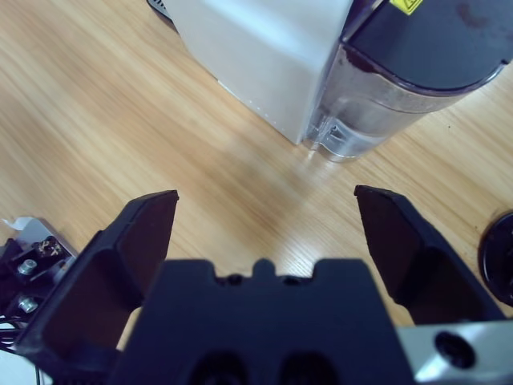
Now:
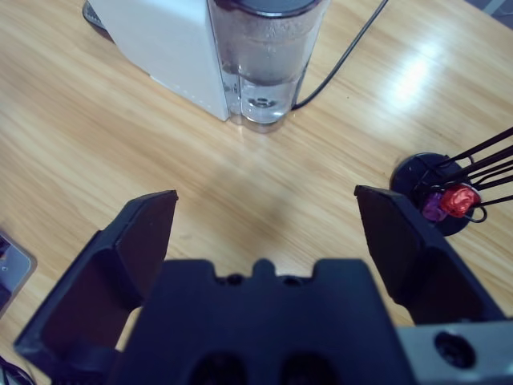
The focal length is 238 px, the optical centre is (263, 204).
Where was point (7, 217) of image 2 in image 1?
[69, 225]
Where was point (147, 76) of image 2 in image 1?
[214, 80]
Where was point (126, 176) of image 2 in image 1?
[187, 196]
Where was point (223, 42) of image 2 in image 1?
[335, 90]
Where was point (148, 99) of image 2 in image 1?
[214, 110]
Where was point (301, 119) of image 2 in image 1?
[388, 149]
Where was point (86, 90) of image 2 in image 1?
[147, 91]
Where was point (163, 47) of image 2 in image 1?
[247, 69]
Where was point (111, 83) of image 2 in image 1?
[174, 85]
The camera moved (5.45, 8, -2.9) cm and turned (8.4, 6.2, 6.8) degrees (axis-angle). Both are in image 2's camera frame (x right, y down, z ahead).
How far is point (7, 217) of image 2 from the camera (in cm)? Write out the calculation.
Same point in image 1: (69, 225)
Lens distortion: too large to triangulate
Estimated depth ≈ 28.4 cm
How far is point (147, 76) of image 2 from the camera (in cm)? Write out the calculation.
Same point in image 1: (214, 80)
Lens distortion: small
Corrected for the turn = (214, 80) rotated by (-8.4, -6.2, -6.8) degrees = (178, 126)
Disparity in y = 126 - 76 = 50 px
Pixels from centre = 126 - 204 = -78 px
Depth = (focal length · move down - pixels from centre · move ahead) / disparity = (238 · 8 - (-78) · (-2.9)) / 50 = (1904 - 226.2) / 50 = 1677.8 / 50 = 33.6 cm
